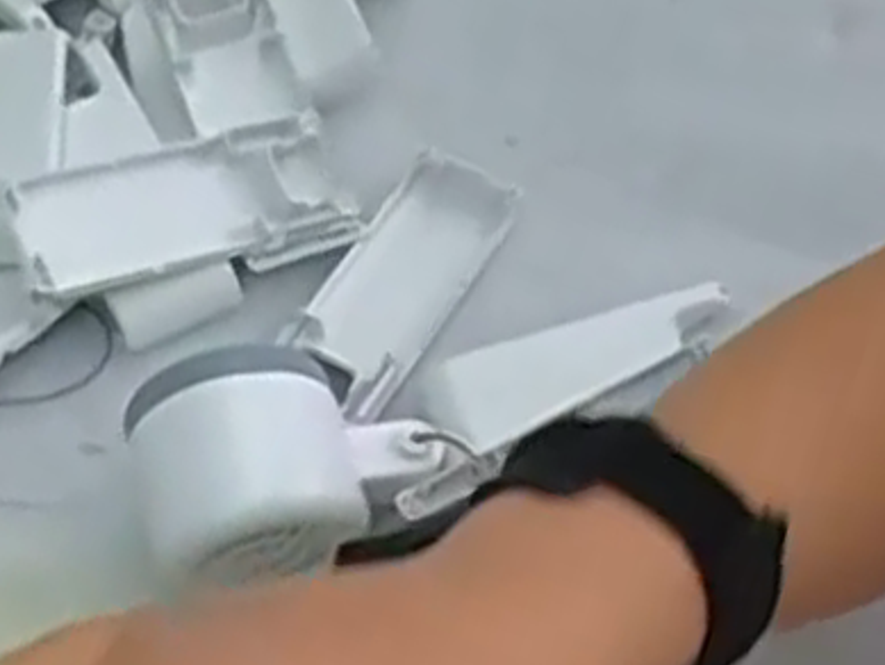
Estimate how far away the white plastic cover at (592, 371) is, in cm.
48.8
